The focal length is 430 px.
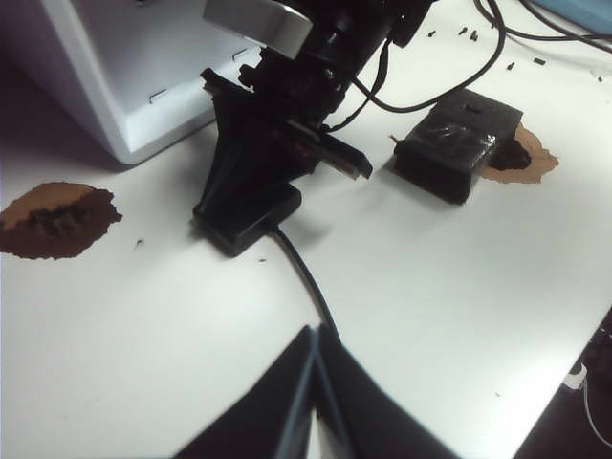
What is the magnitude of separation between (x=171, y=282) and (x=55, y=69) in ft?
0.66

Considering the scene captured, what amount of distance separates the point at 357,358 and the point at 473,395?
0.247 feet

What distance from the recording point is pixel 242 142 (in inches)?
12.23

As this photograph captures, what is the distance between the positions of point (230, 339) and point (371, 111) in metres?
0.27

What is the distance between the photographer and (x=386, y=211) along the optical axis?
360 millimetres

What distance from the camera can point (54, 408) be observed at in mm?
274

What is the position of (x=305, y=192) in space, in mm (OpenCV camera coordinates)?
(-8, -33, 373)

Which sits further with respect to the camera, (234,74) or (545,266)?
(234,74)

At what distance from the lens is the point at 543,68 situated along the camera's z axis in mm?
477

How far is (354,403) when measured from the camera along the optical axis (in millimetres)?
70

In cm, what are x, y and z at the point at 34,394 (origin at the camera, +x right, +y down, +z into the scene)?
(-18.0, 10.5, 28.0)

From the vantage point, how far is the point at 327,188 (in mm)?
376

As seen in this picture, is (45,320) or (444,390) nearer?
(444,390)

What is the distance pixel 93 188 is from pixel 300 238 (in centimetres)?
19.4

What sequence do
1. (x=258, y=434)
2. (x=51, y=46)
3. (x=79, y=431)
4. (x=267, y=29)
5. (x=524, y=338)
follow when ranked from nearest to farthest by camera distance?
1. (x=258, y=434)
2. (x=267, y=29)
3. (x=79, y=431)
4. (x=524, y=338)
5. (x=51, y=46)

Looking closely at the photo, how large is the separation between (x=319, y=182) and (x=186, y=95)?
0.550 feet

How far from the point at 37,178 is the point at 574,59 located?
56.8 cm

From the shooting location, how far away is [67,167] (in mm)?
403

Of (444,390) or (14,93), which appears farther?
(14,93)

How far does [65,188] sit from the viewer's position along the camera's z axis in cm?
38.7

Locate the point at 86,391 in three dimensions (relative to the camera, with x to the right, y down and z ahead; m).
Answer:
(-0.146, 0.103, 0.280)

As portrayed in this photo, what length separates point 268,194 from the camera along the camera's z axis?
0.35m

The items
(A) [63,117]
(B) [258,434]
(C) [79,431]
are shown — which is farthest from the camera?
(A) [63,117]
